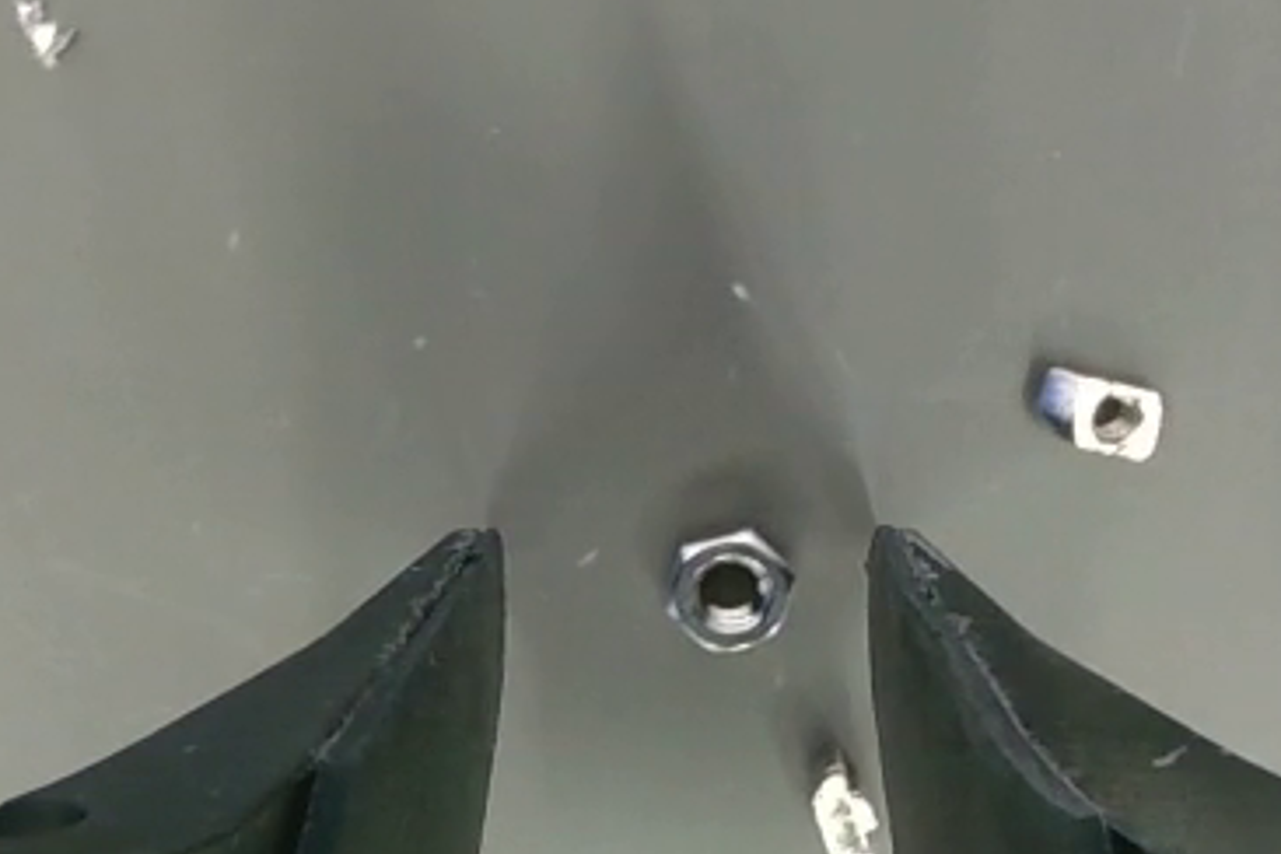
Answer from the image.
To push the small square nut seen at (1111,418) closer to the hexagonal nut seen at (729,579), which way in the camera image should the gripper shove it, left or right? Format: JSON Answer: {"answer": "left"}
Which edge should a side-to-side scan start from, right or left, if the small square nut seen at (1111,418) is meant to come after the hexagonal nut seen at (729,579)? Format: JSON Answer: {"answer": "left"}
